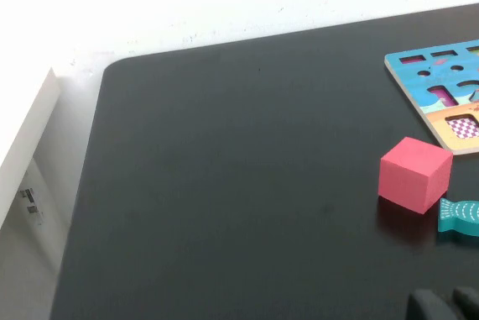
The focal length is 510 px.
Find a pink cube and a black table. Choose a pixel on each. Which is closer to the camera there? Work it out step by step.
Pink cube: pixel (413, 174), depth ≈ 31.3 cm
Black table: pixel (231, 199), depth ≈ 35.4 cm
Compare the depths: 31.3 < 35.4
Closer to the camera: pink cube
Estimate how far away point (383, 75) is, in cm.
47.4
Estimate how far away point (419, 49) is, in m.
0.503
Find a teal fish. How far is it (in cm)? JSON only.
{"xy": [470, 218], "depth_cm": 30.1}
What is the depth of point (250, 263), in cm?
30.5
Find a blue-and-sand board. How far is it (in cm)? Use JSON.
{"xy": [461, 91], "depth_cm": 43.3}
